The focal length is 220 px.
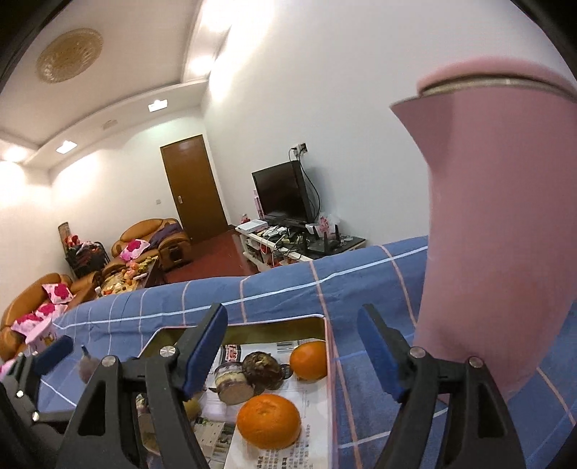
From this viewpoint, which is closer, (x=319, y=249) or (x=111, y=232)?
(x=319, y=249)

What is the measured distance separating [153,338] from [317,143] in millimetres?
1441

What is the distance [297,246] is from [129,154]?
402.1 cm

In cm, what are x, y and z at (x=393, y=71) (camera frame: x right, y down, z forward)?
(45.7, -78.9, 67.6)

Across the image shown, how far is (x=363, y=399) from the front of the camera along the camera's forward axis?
145mm

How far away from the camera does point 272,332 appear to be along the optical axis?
0.212 metres

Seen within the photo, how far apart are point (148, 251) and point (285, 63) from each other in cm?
302.7

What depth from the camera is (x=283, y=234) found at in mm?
1644

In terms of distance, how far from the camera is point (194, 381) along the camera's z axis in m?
0.066

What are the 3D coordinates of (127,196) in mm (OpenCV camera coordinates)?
(-3109, -991, 3284)

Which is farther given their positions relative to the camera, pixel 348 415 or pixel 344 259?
pixel 344 259

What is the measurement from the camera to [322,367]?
0.169 m

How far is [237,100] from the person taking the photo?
2133 mm

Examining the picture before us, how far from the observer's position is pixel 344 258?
258mm

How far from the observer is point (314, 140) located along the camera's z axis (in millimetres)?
1375

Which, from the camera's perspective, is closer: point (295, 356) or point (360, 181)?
point (295, 356)

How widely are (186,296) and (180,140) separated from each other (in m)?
4.517

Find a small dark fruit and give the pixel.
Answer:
(86, 364)
